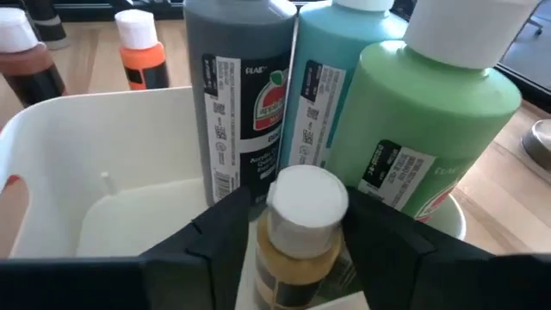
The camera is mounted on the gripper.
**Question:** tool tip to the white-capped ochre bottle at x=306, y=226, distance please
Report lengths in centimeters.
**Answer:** 2.4

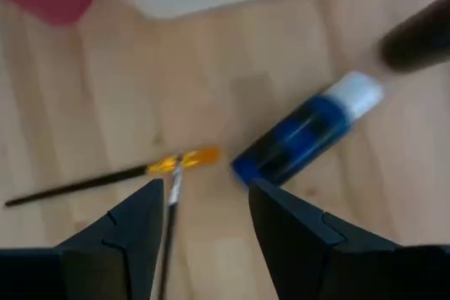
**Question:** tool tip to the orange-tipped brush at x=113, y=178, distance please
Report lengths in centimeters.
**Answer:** 12.7

